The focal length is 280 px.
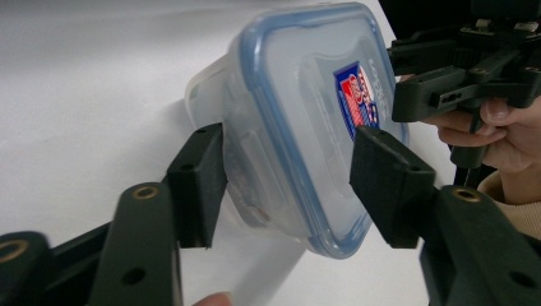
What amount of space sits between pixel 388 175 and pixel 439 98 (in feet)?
0.324

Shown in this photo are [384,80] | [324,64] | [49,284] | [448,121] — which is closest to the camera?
[49,284]

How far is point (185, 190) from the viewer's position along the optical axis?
0.072 metres

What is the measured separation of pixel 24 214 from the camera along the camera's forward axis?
3.23 inches

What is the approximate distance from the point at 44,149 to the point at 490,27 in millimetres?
276

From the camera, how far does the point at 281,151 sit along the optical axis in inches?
3.78

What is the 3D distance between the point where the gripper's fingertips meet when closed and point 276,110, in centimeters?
1.7

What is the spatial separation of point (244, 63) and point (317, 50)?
0.039 meters

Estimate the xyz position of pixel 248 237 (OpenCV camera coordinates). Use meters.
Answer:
(-0.011, 0.041, 0.134)

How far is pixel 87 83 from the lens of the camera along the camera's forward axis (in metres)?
0.104

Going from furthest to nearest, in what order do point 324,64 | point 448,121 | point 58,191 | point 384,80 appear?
point 448,121 → point 384,80 → point 324,64 → point 58,191

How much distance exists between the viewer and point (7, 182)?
0.081 metres

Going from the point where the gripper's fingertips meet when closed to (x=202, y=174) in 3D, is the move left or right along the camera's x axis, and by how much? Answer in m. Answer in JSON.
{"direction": "left", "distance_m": 0.023}

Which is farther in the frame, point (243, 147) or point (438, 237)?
point (243, 147)

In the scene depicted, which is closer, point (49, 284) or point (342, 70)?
point (49, 284)

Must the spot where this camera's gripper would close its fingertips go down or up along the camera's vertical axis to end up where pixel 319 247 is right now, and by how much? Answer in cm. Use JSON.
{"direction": "down", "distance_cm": 4.1}

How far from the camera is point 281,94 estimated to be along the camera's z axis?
0.098m

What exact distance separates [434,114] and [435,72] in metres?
0.024

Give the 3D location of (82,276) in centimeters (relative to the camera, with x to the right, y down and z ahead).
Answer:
(-3.9, 2.6, 5.7)

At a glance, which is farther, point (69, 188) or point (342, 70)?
point (342, 70)

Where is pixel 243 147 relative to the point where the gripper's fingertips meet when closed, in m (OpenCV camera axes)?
(-0.014, 0.003, -0.012)

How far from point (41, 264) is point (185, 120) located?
8.5 cm

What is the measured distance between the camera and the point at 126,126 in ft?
0.359

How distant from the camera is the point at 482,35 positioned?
0.194m

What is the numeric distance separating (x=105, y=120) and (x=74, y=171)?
0.022 m

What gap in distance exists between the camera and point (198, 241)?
77 mm

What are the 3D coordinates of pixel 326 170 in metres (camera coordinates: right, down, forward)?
(0.021, 0.006, 0.103)
